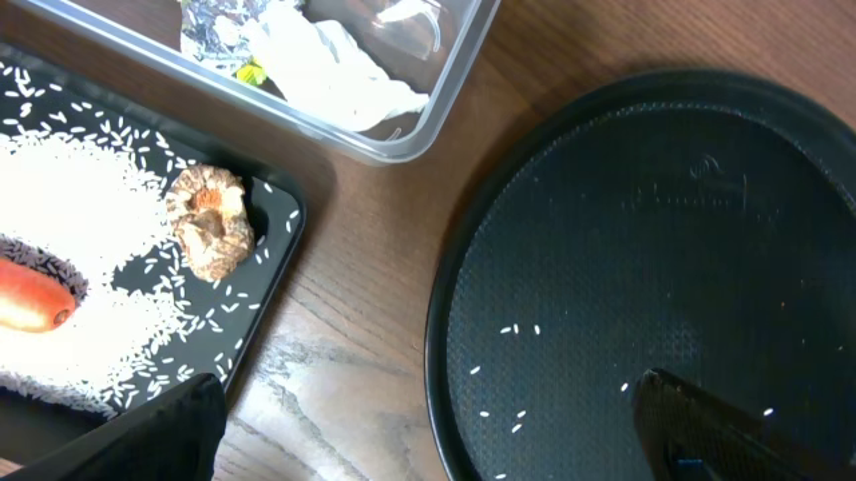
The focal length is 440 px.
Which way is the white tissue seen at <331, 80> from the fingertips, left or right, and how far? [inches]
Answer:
left: 2.2 in
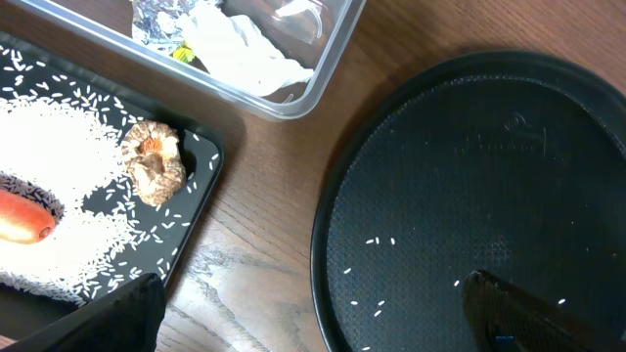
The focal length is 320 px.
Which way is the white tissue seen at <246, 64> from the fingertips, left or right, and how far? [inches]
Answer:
left: 2.1 in
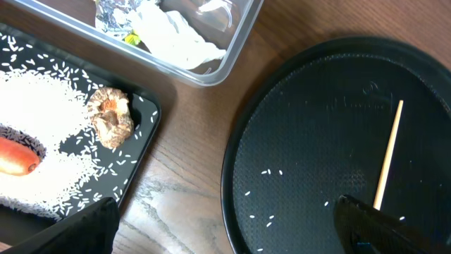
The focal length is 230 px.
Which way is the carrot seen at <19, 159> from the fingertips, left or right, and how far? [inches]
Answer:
left: 8.2 in
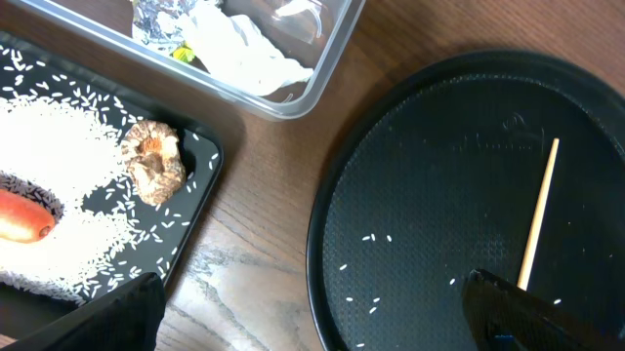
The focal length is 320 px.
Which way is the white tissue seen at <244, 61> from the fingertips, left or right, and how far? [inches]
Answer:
left: 2.1 in
